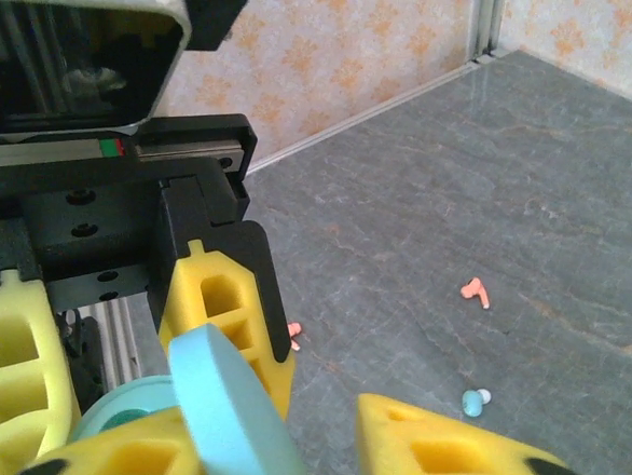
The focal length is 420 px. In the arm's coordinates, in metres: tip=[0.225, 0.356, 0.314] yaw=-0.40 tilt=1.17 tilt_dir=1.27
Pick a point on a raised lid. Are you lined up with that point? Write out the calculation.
Raised lid: at (233, 431)
Spot straight below the gripper: (295, 414)
Error right in the picture ≈ -0.004 m
Error up in the picture ≈ -0.013 m
Picture right, in the arm's axes = (cos(yaw), sin(yaw)) = (cos(-0.40), sin(-0.40)) = (0.921, -0.389)
Picture up, in the arm's axes = (-sin(yaw), cos(yaw)) = (0.389, 0.921)
Move = error right · picture right + error up · picture up = -0.004 · (0.921, -0.389) + (-0.013) · (0.389, 0.921) = (-0.009, -0.010) m
Target = tip + move = (0.225, 0.356) + (-0.009, -0.010) = (0.216, 0.346) m
Length of the move = √((-0.009)² + (-0.010)²) = 0.013 m
Lined up (within 0.02 m)? 0.013 < 0.02, so yes
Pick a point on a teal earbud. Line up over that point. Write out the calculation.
Teal earbud: at (474, 401)
Spot straight below the gripper: (295, 414)
Error right in the picture ≈ 0.093 m
Error up in the picture ≈ 0.102 m
Picture right, in the arm's axes = (cos(yaw), sin(yaw)) = (cos(-0.40), sin(-0.40)) = (0.921, -0.389)
Picture up, in the arm's axes = (-sin(yaw), cos(yaw)) = (0.389, 0.921)
Move = error right · picture right + error up · picture up = 0.093 · (0.921, -0.389) + 0.102 · (0.389, 0.921) = (0.125, 0.058) m
Target = tip + move = (0.225, 0.356) + (0.125, 0.058) = (0.350, 0.414) m
Length of the move = √(0.125² + 0.058²) = 0.138 m
Already lined up (within 0.02 m)? 0.138 ≥ 0.02, so no
